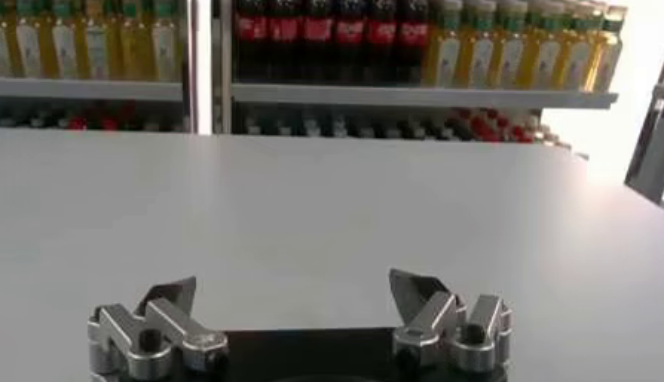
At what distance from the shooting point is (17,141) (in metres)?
0.508

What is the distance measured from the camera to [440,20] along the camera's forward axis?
1.088 metres

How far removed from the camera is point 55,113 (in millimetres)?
1247

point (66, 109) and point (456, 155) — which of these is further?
point (66, 109)

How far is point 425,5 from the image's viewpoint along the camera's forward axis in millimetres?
1065

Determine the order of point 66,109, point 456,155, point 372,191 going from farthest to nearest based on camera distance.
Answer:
point 66,109
point 456,155
point 372,191

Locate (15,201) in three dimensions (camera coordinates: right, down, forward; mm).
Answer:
(-274, 9, 399)

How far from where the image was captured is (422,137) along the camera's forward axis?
1.275 metres

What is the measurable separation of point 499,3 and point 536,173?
2.279 feet

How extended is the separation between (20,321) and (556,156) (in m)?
0.560

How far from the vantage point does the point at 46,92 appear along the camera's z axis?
1.018 m

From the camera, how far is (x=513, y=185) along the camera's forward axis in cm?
51.3

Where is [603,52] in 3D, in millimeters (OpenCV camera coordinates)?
(599, -307, 1143)

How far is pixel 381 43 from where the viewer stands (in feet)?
3.560

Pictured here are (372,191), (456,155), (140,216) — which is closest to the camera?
(140,216)

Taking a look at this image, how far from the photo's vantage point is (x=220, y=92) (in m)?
1.045

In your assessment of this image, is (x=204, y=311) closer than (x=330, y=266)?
Yes

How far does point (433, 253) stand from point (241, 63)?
2.647ft

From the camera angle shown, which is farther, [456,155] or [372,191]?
[456,155]

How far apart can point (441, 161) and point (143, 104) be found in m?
0.948

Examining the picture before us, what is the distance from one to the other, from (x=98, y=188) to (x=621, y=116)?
177.7 centimetres

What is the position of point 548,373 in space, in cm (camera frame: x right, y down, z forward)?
(11.9, 10.1, 28.7)

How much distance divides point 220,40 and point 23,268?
29.83 inches
